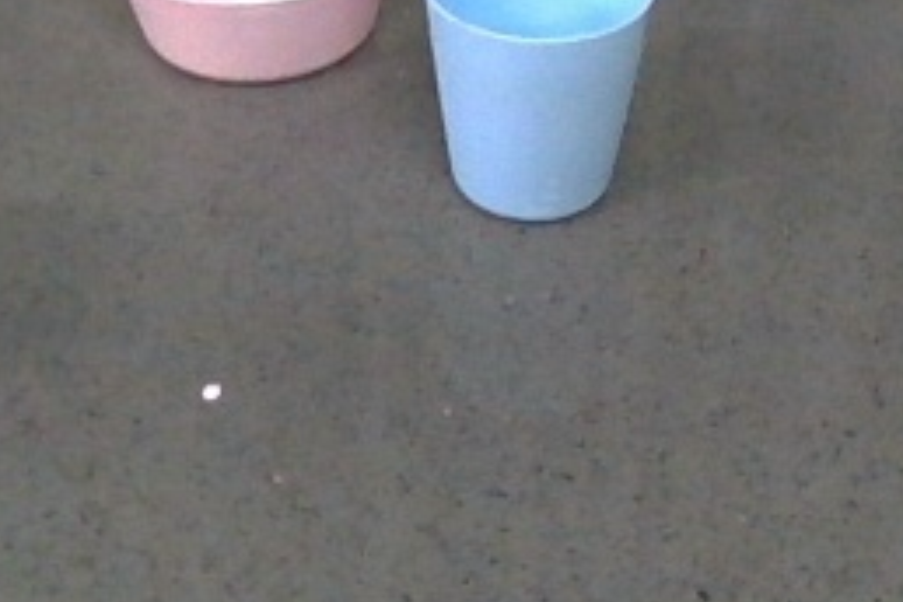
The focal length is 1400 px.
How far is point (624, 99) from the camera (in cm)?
47.0
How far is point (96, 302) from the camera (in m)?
0.457
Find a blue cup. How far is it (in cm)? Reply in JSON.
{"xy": [537, 8], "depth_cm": 50.7}
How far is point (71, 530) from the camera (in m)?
0.380
